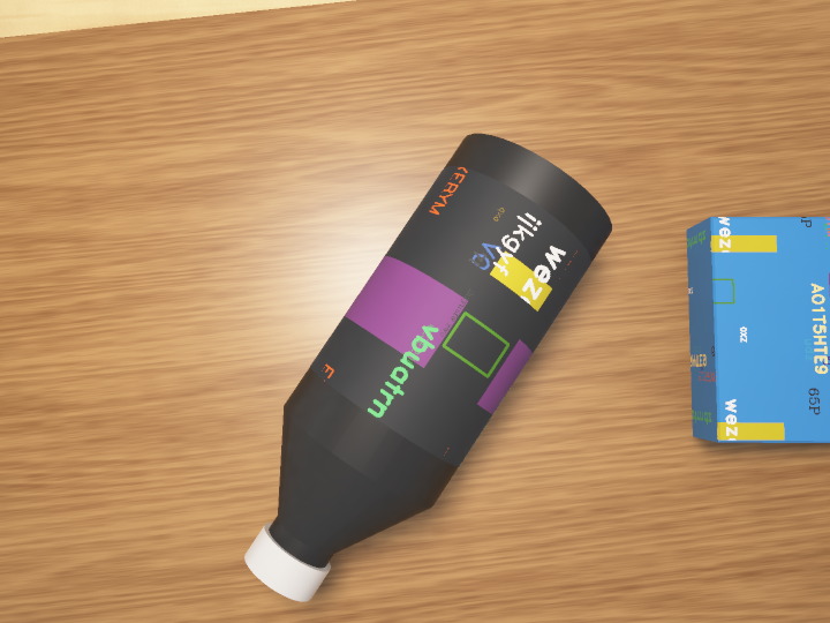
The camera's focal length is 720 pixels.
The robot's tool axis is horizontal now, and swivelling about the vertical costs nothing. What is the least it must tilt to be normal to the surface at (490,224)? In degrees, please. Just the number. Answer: 81
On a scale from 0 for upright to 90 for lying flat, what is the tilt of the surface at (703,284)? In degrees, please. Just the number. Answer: 0
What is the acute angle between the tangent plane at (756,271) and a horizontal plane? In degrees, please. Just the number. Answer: 0
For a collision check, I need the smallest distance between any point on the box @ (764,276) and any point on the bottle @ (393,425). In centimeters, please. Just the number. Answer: 4.3
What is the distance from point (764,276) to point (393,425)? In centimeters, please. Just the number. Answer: 16.2
